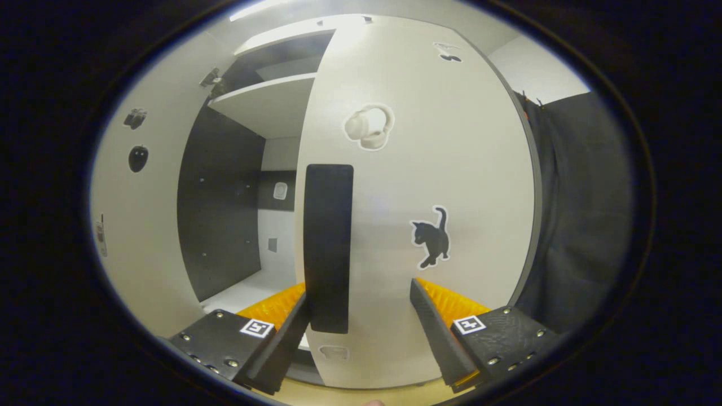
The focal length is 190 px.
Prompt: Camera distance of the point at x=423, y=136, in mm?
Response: ~138 mm

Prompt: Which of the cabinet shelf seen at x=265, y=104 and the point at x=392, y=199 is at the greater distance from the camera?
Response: the cabinet shelf seen at x=265, y=104

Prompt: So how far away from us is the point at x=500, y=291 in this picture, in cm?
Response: ~14.0 cm

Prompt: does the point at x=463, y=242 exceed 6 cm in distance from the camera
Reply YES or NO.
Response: YES

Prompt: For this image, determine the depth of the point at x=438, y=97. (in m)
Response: ~0.137 m

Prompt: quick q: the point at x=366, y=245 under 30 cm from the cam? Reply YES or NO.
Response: YES

